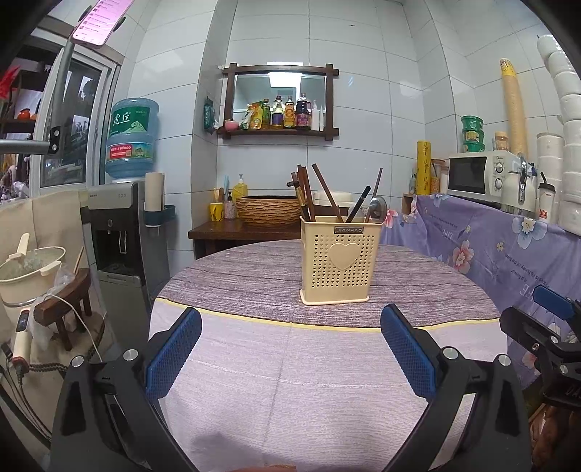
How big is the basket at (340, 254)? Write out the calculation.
True size ≈ 13.6 cm
Edge pixels: (301, 260), (375, 261)
Size in the image = √((375 - 301)² + (261 - 260)²) = 74 px
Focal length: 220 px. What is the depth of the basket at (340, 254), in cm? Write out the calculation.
Distance = focal length · true size / size in the image = 220 · 13.6 / 74 = 40.4 cm
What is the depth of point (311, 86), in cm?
123.3
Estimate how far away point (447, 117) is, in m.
1.005
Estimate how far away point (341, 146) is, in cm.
134.4
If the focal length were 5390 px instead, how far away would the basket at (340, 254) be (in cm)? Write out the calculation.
Distance = focal length · true size / size in the image = 5390 · 13.6 / 74 = 990.6 cm
